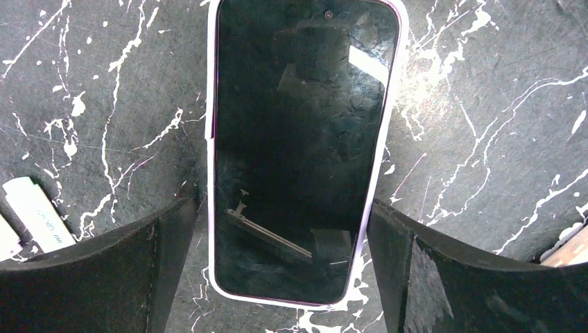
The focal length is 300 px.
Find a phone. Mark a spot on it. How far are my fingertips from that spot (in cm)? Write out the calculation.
Where the fingertips would meet: pixel (278, 205), depth ~ 14.9 cm
Phone: pixel (305, 55), depth ~ 11.6 cm
Ahead = object depth - fingertip depth = 11.6 - 14.9 = -3.3 cm
Right of the fingertips ~ 1.2 cm
Down from the fingertips ~ -6.2 cm
Distance = sqrt(ahead**2 + right**2 + down**2) = sqrt((-3.3)**2 + 1.2**2 + (-6.2)**2) = 7.1 cm
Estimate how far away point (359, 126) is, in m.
0.125
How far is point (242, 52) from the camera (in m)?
0.116
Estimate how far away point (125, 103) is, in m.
0.135
